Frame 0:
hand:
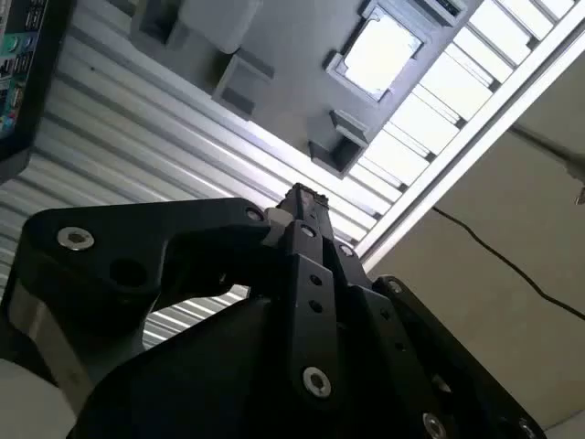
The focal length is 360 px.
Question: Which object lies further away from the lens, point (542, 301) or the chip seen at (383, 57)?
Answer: point (542, 301)

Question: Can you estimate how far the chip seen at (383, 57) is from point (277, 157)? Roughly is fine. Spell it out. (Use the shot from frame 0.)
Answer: thirteen centimetres

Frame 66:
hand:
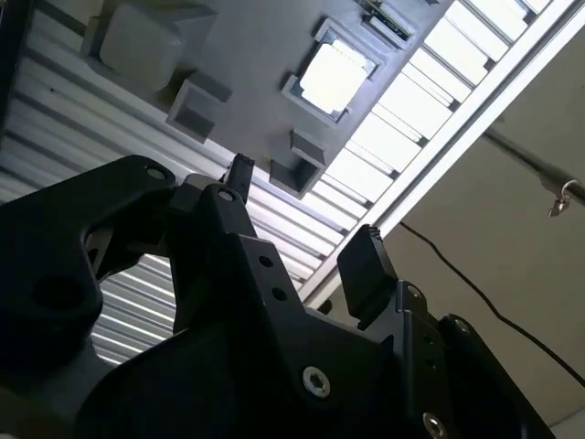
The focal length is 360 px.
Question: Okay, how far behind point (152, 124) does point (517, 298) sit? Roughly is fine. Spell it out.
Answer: one hundred twenty-three centimetres

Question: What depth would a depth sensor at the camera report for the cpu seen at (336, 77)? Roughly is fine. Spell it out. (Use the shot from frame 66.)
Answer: twenty-eight centimetres

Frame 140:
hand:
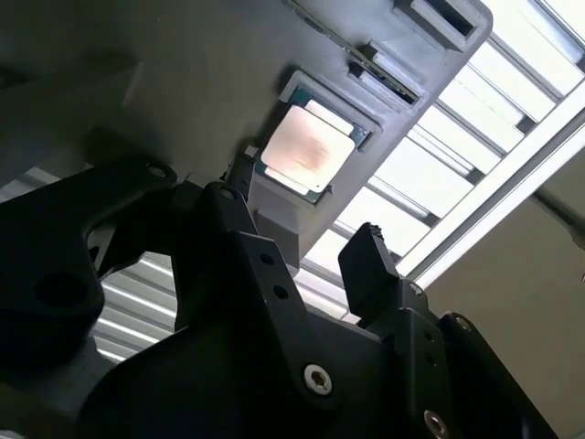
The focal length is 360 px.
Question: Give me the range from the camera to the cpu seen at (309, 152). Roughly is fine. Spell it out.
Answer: twenty centimetres

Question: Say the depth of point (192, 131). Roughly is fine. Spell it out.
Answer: twenty-one centimetres

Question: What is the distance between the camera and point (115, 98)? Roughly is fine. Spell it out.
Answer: eighteen centimetres

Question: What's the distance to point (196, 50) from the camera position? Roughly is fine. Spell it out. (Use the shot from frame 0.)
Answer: twenty-nine centimetres

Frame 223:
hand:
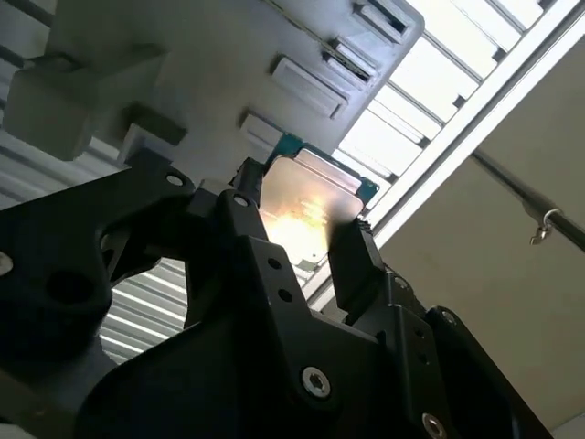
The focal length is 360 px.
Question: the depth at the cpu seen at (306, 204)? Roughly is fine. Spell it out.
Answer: fourteen centimetres

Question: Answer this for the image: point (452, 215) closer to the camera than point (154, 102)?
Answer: nope

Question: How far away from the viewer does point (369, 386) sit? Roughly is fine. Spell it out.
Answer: eight centimetres

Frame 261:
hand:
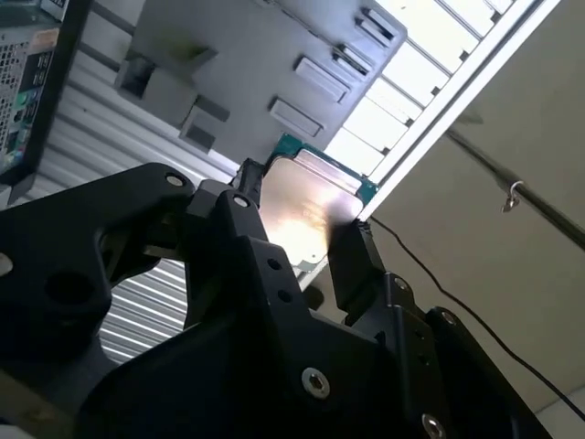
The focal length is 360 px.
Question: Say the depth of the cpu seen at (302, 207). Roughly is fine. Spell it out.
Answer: fifteen centimetres

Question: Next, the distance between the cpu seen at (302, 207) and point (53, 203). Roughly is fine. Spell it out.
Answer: nine centimetres

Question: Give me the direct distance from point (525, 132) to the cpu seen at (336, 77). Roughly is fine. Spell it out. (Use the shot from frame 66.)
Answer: one hundred eighteen centimetres

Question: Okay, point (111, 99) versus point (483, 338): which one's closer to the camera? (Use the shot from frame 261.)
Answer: point (111, 99)

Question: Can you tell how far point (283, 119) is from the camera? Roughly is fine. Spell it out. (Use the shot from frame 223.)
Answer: twenty-eight centimetres

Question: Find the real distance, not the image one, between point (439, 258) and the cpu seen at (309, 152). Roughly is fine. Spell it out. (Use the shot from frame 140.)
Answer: fourteen centimetres

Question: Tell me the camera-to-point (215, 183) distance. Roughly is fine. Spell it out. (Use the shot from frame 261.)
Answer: twelve centimetres

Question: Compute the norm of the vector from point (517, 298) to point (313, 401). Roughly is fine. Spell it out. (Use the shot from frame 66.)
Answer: one hundred eighty-one centimetres

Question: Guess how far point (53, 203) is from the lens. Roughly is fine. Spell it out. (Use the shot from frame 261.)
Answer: eight centimetres

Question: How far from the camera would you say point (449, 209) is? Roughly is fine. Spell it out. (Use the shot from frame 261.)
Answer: one hundred forty-one centimetres

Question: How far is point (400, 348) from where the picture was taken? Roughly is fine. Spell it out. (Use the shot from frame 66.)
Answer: nine centimetres

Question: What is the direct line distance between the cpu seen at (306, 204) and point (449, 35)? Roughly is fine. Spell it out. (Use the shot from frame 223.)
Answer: twenty-one centimetres

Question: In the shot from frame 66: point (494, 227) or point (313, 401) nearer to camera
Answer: point (313, 401)

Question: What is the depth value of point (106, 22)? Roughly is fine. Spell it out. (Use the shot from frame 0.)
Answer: twenty-eight centimetres

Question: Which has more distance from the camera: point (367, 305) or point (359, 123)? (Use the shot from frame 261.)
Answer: point (359, 123)

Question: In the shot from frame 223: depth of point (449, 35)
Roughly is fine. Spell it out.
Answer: twenty-six centimetres

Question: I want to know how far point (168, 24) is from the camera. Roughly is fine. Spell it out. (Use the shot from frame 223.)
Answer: twenty-five centimetres

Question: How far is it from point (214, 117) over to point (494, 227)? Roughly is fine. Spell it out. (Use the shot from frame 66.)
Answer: one hundred thirty-four centimetres

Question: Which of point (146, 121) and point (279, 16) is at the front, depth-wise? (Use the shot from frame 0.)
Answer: point (279, 16)

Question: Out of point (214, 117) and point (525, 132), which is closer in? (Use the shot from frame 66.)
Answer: point (214, 117)

